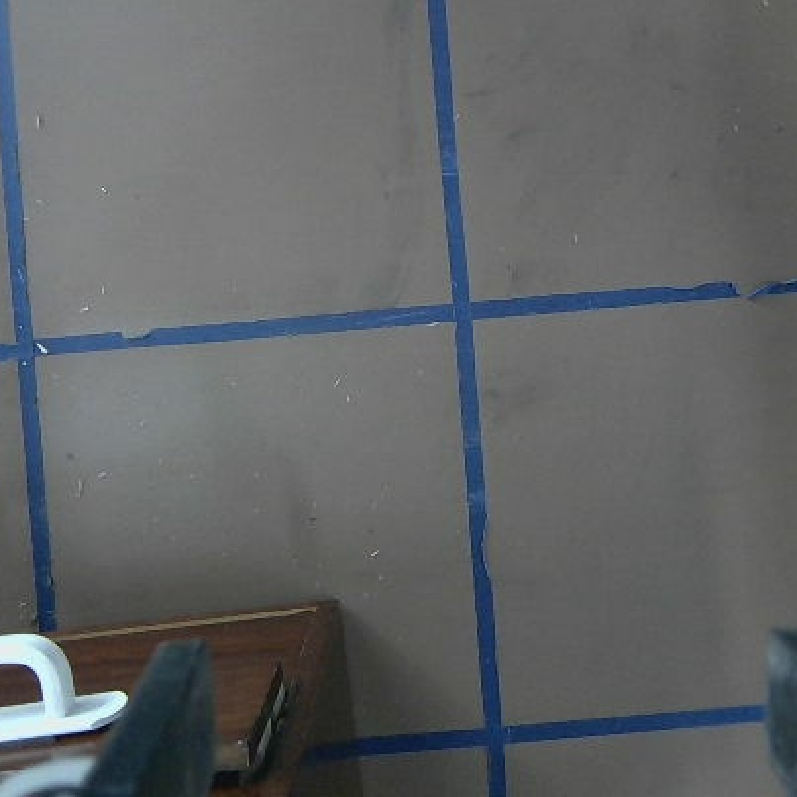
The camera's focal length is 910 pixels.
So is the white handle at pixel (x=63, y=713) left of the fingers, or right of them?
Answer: Left
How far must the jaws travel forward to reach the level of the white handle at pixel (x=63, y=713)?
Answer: 20.2 cm
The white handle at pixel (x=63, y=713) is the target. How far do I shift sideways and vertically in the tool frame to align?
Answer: Left: 15.9 cm; down: 12.3 cm
